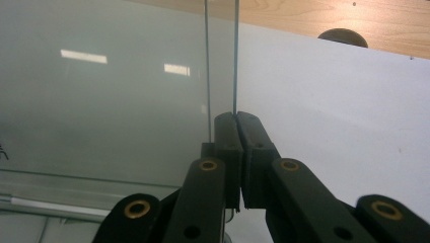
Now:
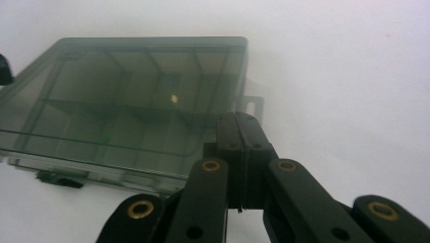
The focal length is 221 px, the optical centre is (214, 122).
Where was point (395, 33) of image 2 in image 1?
[407, 145]
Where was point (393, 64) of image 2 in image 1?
[419, 195]
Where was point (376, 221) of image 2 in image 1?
on the gripper
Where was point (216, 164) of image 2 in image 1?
on the gripper
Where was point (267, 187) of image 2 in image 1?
on the gripper
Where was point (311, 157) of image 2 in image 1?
out of view
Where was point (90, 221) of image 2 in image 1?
out of view
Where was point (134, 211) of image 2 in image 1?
on the gripper
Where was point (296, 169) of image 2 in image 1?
on the gripper
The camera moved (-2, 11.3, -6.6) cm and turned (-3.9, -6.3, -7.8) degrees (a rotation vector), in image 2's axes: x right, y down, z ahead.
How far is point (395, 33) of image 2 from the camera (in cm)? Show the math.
In image 1: (407, 145)
Lens distortion: small
Without the rotation = (407, 145) rotated by (3.9, 6.3, 7.8) degrees = (448, 162)
Shift in y = 162 - 33 = 129 px
Pixels from centre = 162 - 122 = 40 px
Depth = (focal length × move down - pixels from centre × move ahead) / shift = (221 × 11.3 - 40 × (-6.6)) / 129 = (2497.3 - (-264)) / 129 = 2761.3 / 129 = 21.4 cm
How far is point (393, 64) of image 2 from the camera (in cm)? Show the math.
In image 1: (419, 195)
Lens distortion: small
Without the rotation = (419, 195) rotated by (3.9, 6.3, 7.8) degrees = (451, 217)
Shift in y = 217 - 64 = 153 px
Pixels from centre = 217 - 122 = 95 px
Depth = (focal length × move down - pixels from centre × move ahead) / shift = (221 × 11.3 - 95 × (-6.6)) / 153 = (2497.3 - (-627)) / 153 = 3124.3 / 153 = 20.4 cm
